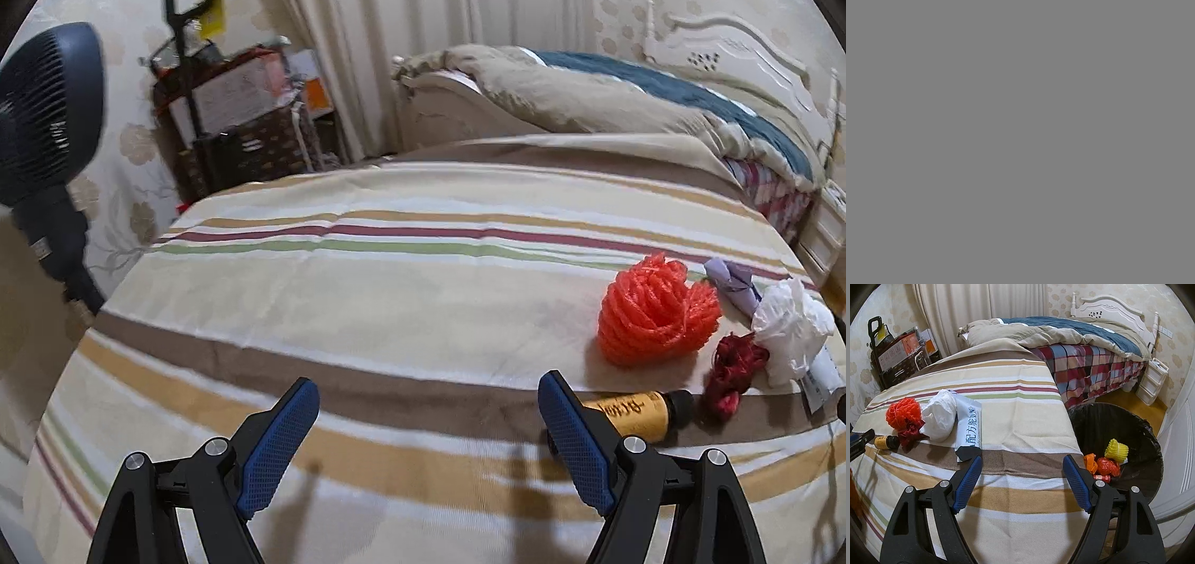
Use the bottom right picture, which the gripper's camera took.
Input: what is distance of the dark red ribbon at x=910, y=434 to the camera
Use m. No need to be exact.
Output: 0.14 metres
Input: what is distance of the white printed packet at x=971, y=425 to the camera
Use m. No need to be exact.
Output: 0.13 metres
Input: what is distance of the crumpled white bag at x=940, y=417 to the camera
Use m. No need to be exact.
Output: 0.13 metres
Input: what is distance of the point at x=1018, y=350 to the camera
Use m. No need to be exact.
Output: 0.31 metres
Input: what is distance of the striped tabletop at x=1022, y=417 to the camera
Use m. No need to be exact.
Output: 0.17 metres
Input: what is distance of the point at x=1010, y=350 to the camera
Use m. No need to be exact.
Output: 0.31 metres
